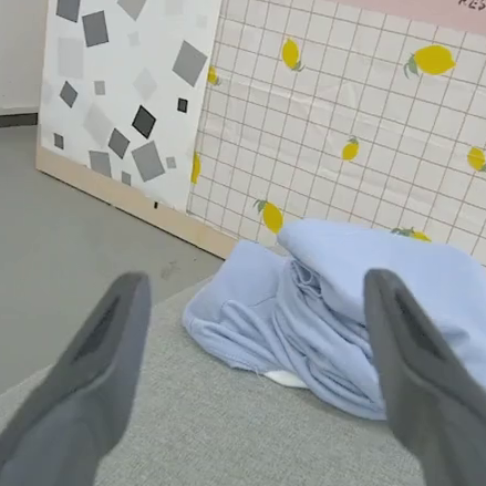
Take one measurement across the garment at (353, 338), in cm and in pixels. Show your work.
Real size ≈ 13.0 cm
Opposite edges: (338, 408), (377, 232)
Size in pixels = sqrt((377 - 338)^2 + (408 - 232)^2) = 180 px
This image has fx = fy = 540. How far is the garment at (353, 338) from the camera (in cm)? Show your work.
Distance = focal length * real size / size in pixels = 540 * 13.0 / 180 = 39.0 cm
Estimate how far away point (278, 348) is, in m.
0.379
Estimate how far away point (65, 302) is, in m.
1.106
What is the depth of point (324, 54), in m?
1.088
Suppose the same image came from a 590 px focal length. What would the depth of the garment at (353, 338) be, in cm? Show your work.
Distance = focal length * real size / size in pixels = 590 * 13.0 / 180 = 42.6 cm
